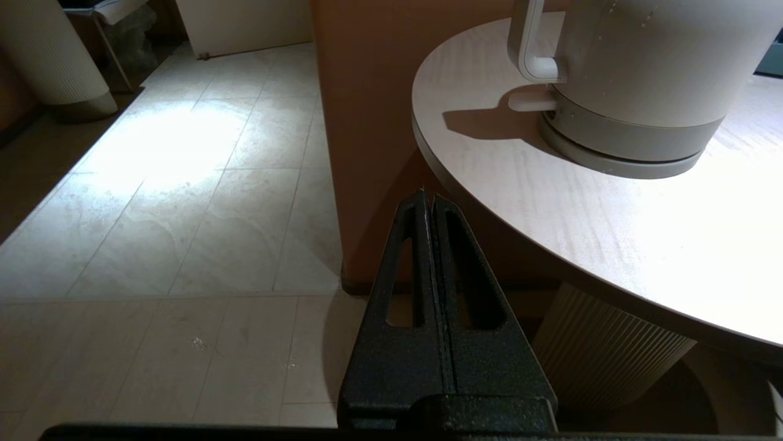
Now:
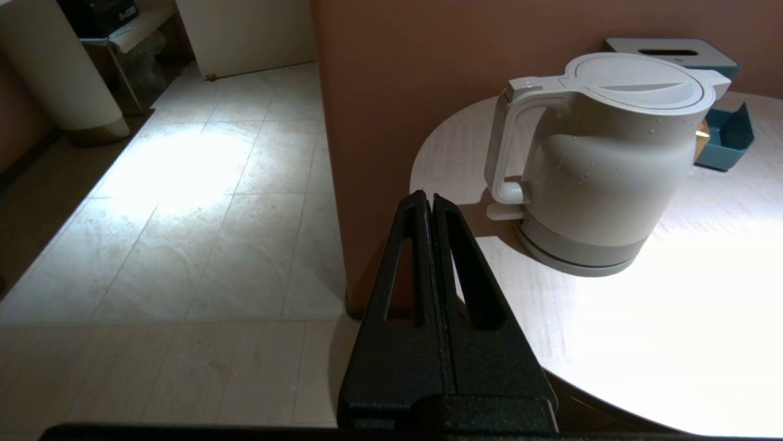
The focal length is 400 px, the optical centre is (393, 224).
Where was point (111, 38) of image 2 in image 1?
[97, 8]
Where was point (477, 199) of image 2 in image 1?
[494, 105]
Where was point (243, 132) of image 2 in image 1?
[236, 109]
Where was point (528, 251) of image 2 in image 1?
[562, 152]
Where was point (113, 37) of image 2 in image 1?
[99, 7]
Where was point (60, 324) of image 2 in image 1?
[34, 300]
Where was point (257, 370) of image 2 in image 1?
[245, 348]
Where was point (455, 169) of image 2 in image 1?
[466, 77]
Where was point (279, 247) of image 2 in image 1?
[272, 222]
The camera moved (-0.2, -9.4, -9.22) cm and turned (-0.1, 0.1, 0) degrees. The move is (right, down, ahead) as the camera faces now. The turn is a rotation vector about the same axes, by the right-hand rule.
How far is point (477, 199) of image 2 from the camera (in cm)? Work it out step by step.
Match in image 1: (494, 105)
Lens distortion: small
Corrected for the turn = (494, 105) rotated by (0.1, -0.1, 0) degrees = (493, 104)
Shift in y = 104 - 199 = -95 px
Pixels from centre = 104 - 224 = -120 px
Depth = (focal length × move down - pixels from centre × move ahead) / shift = (400 × (-9.4) - (-120) × (-9.22)) / (-95) = (-3760 - 1106.4) / (-95) = -4866.4 / (-95) = 51.2 cm
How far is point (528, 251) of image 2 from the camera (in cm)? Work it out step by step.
Match in image 1: (562, 152)
Lens distortion: small
Corrected for the turn = (562, 152) rotated by (0.1, -0.1, 0) degrees = (561, 151)
Shift in y = 151 - 251 = -100 px
Pixels from centre = 151 - 224 = -73 px
Depth = (focal length × move down - pixels from centre × move ahead) / shift = (400 × (-9.4) - (-73) × (-9.22)) / (-100) = (-3760 - 673.06) / (-100) = -4433.06 / (-100) = 44.3 cm
